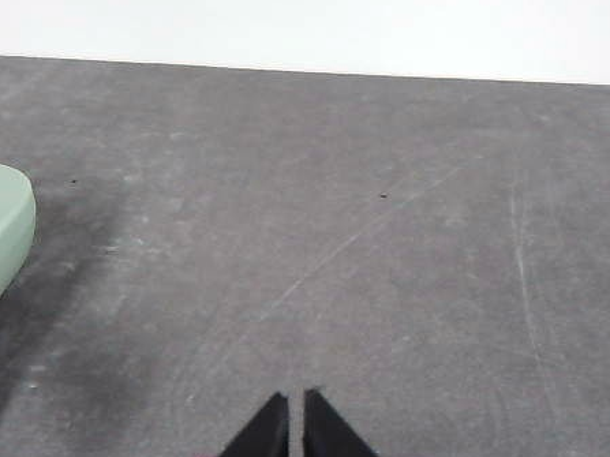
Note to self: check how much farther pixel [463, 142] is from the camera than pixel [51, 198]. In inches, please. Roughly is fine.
Along the optical axis, pixel [463, 142] is offset behind pixel [51, 198] by 5 inches.
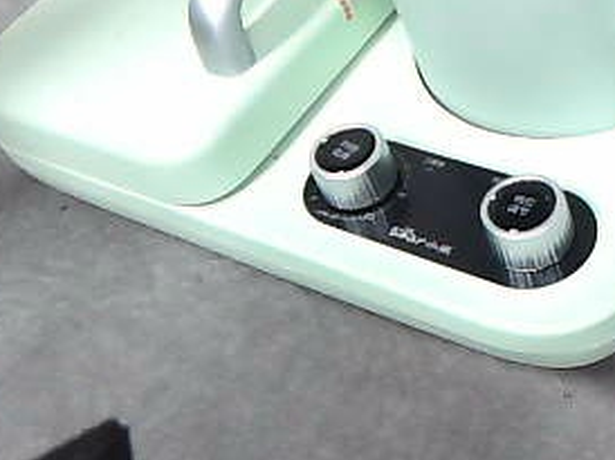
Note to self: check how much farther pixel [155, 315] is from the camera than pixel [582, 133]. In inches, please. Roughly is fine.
Along the optical axis, pixel [155, 315] is offset behind pixel [582, 133] by 4 inches.
